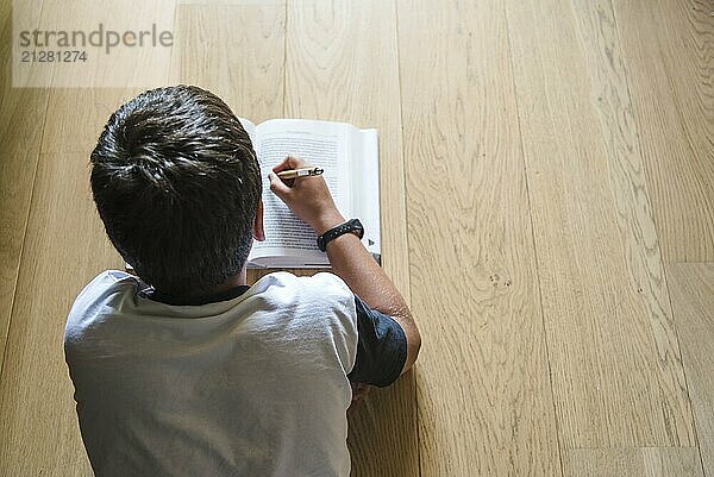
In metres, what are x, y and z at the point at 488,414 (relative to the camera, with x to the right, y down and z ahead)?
(0.18, 0.24, 1.09)

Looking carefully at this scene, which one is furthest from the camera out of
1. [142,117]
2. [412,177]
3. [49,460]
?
[412,177]

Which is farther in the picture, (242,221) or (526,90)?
(526,90)

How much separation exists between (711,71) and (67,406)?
3.70ft

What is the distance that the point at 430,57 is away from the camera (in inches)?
52.8

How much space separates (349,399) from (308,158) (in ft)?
1.54

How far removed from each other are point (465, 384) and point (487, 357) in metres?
0.05

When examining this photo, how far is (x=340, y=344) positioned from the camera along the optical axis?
2.66ft

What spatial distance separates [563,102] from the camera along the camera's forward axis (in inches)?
51.5

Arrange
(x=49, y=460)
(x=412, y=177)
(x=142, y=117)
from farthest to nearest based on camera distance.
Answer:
(x=412, y=177)
(x=49, y=460)
(x=142, y=117)

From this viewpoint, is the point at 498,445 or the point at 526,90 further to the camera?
the point at 526,90

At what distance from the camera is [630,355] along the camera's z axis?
1129 mm

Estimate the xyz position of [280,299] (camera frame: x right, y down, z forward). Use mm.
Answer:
(-74, 59, 782)

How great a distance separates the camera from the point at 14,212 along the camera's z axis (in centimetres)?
122

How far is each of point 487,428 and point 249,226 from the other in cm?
49

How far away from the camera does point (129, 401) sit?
75cm

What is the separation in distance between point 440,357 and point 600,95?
524mm

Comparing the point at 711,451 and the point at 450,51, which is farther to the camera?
the point at 450,51

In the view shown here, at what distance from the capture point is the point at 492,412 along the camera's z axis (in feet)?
3.57

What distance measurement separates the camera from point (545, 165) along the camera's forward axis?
126cm

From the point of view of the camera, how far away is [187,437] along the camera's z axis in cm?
75

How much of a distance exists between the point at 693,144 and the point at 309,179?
0.62m

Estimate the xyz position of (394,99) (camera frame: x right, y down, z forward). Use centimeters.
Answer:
(6, -22, 130)
